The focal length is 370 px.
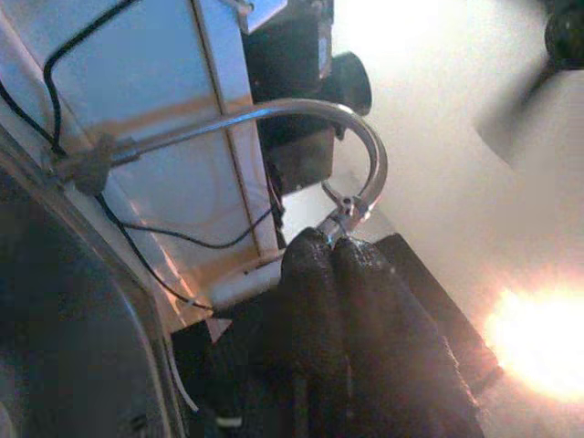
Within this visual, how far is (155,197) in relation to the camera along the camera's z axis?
0.528 m

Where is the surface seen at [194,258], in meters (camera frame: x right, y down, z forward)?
(-0.181, 0.067, 0.669)

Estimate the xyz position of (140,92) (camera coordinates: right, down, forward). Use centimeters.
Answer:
(-16.3, -13.8, 38.9)

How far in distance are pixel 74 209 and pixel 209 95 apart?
0.191 meters

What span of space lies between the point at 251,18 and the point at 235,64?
0.061m

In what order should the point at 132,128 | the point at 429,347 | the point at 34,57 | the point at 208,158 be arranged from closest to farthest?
the point at 429,347, the point at 34,57, the point at 132,128, the point at 208,158

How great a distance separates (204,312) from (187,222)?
14.8 cm

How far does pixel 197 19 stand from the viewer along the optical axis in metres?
0.357

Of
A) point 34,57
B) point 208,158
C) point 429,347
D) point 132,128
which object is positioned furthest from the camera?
point 208,158

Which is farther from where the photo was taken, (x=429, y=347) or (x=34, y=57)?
(x=34, y=57)

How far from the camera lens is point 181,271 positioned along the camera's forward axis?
668 mm

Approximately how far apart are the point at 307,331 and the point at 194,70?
15.57 inches

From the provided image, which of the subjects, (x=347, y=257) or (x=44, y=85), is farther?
(x=44, y=85)

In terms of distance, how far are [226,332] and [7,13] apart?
17.98 inches

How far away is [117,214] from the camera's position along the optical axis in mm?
501

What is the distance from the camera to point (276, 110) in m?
0.395

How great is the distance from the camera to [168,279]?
646mm

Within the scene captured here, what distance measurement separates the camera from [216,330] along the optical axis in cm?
57.4

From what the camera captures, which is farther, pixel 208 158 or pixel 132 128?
pixel 208 158

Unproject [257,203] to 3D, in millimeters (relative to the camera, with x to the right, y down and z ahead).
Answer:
(-60, -29, 608)

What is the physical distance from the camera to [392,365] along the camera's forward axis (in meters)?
0.061

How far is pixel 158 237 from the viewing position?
1.934ft

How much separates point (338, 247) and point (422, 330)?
0.093 ft
